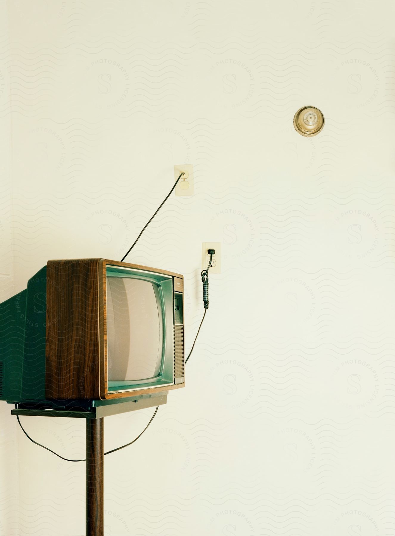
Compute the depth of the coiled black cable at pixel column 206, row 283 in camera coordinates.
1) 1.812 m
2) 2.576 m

1

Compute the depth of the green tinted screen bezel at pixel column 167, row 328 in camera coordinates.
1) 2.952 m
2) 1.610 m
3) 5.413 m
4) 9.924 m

2

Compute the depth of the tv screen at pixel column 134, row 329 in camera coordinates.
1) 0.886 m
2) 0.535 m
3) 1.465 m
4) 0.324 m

3

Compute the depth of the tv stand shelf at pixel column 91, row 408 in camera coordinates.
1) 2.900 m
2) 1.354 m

2

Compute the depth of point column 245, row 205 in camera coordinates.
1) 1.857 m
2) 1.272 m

1

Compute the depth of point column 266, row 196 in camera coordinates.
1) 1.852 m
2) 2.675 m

1

